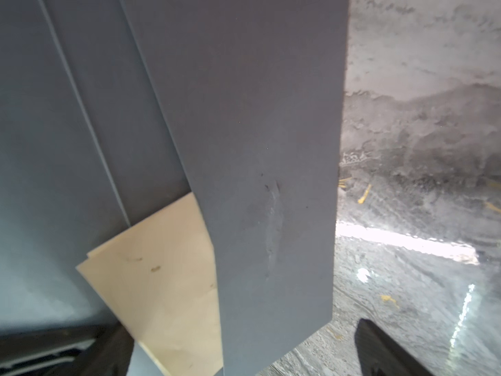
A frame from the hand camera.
> In the wrist camera image, what side-to-side and up-down translation aligns the tool tip with the paper at (151, 272)?
0.034 m to the left, then 0.028 m up
> Where along the depth axis is the paper at (151, 272), counting from the camera?
0.085 m
